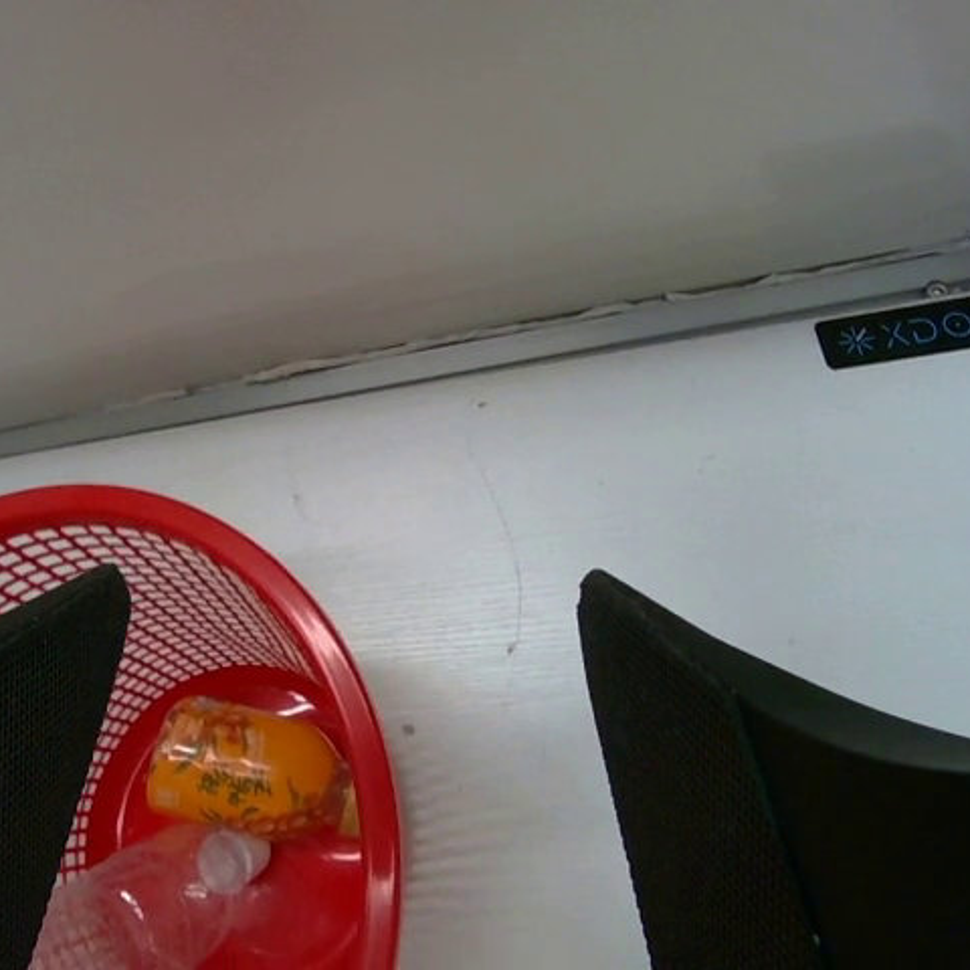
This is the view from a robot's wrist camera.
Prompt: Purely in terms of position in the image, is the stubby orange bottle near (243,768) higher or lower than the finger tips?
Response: Lower.

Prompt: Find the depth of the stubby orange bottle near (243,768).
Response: 394 millimeters.

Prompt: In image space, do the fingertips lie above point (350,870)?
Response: Yes.

